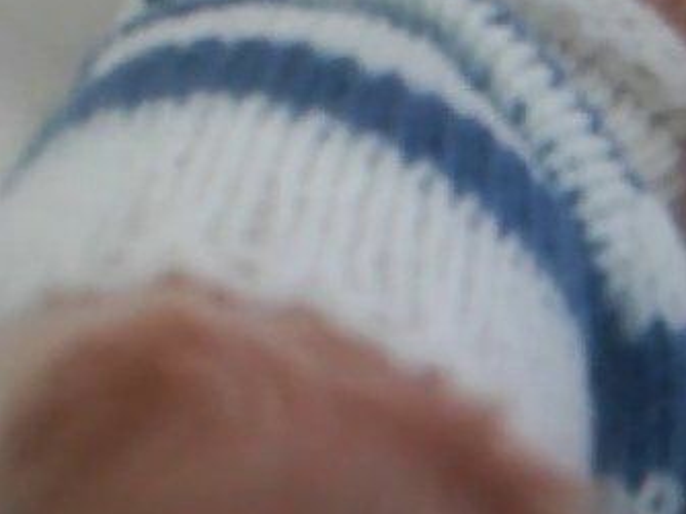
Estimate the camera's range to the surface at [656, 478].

7.8 cm.

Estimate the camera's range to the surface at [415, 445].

6.7 cm.

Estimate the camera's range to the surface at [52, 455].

6.7 cm.

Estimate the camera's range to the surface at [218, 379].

6.6 cm.

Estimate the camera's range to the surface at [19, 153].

21.7 cm.

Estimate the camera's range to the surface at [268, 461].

6.5 cm.

